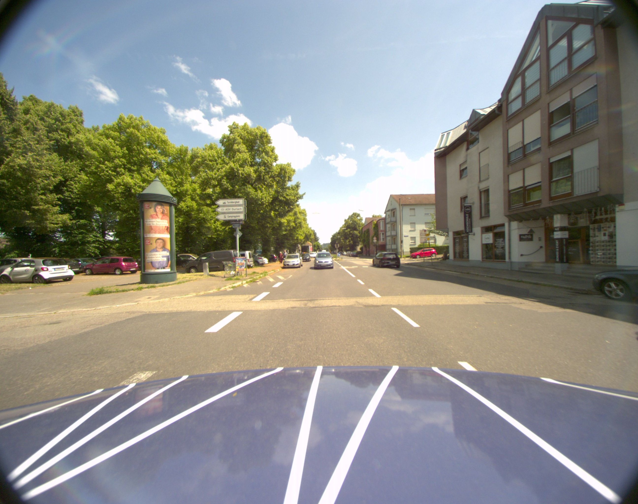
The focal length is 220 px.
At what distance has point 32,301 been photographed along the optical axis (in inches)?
364

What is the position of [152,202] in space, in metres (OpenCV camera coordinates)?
(-8.06, -2.51, 10.75)

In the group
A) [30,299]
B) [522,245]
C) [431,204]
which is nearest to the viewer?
[30,299]

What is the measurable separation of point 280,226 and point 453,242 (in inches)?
879

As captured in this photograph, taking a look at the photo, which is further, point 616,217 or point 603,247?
point 603,247

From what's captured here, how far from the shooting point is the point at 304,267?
24740 millimetres

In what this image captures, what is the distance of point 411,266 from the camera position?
2432 centimetres

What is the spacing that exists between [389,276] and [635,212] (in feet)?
34.7

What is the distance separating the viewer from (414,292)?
9.40m

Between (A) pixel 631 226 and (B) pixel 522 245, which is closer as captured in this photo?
(A) pixel 631 226

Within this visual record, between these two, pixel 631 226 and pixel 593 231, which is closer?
pixel 631 226

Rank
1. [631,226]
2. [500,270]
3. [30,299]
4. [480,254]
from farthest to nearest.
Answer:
[480,254], [500,270], [30,299], [631,226]

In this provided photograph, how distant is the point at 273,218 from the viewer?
2433 cm

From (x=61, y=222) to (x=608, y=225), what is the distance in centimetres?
2977

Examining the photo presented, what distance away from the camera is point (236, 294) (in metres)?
9.64

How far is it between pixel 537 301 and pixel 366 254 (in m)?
59.1

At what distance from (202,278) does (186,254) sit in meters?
23.6

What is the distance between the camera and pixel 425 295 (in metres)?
8.77

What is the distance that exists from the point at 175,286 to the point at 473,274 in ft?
59.4

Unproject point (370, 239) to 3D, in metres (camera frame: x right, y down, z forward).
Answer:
(13.68, -4.15, 61.50)

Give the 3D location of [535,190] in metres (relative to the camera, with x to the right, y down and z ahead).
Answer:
(11.69, -3.50, 12.18)

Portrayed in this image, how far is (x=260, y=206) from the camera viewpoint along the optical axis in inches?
751

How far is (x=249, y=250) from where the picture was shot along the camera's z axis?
2284 cm
